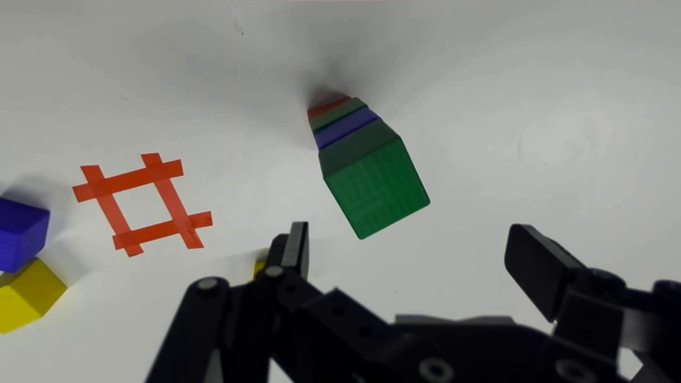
In camera coordinates, the marked zone @ (123, 181) has a depth of 40 centimeters.
Between the surface at (600, 289) and the surface at (553, 60), the object deeper in the scene is the surface at (553, 60).
Along the depth axis, the surface at (481, 313) lies beyond the surface at (22, 273) by 14 centimeters.
As far as I can tell, the surface at (193, 57) is 36 centimeters from the camera.
The straight-line distance between the surface at (673, 107) and the marked zone @ (123, 181) is 65 centimeters.
In camera coordinates, the surface at (673, 107) has a depth of 44 centimeters.
Relative to the camera, the surface at (340, 181) sits at a depth of 21 centimeters.
